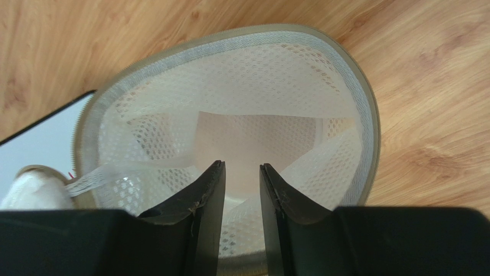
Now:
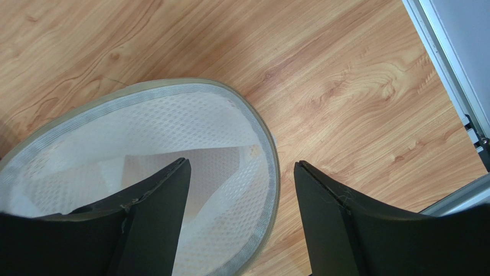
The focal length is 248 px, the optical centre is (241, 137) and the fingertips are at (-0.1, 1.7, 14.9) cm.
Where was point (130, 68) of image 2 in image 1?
[209, 24]
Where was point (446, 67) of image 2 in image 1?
out of view
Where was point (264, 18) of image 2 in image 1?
out of view
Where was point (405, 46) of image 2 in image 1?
out of view
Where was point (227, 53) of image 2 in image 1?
[306, 0]
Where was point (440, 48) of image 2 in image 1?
out of view
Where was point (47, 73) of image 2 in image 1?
[147, 35]
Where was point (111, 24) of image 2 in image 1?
out of view
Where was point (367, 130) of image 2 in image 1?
out of view
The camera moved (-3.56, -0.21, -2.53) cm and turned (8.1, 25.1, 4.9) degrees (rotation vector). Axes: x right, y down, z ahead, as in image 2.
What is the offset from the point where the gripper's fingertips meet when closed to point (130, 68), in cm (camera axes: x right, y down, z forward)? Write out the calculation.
In image 1: (209, 24)
Lens distortion: small
With the camera's turn undone = (209, 24) rotated by (-8.1, -25.1, -4.9) degrees = (79, 57)
Parallax in x = 79 - 130 = -51 px
Pixels from centre = 79 - 241 = -162 px
Depth = (focal length * move right - pixels from centre * move ahead) / parallax = (248 * (-3.56) - (-162) * (-2.53)) / (-51) = (-882.88 - 409.86) / (-51) = -1292.74 / (-51) = 25.3 cm
Right of the camera ≈ -11.5 cm
Down from the camera ≈ -7.1 cm
From the fingertips = (right, down, depth) - fingertips = (-11.5, -7.1, 25.3) - (-0.1, 1.7, 14.9) = (-11.4, -8.8, 10.4) cm
Between the fingers? no
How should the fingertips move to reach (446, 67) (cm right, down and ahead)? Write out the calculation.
In image 1: out of view, so can't triangulate
Estimated depth ≈ 26.3 cm
Right of the camera ≈ 22.0 cm
Down from the camera ≈ -7.5 cm
From the fingertips = (right, down, depth) - fingertips = (22.0, -7.5, 26.3) - (-0.1, 1.7, 14.9) = (22.1, -9.2, 11.4) cm
Between the fingers? no
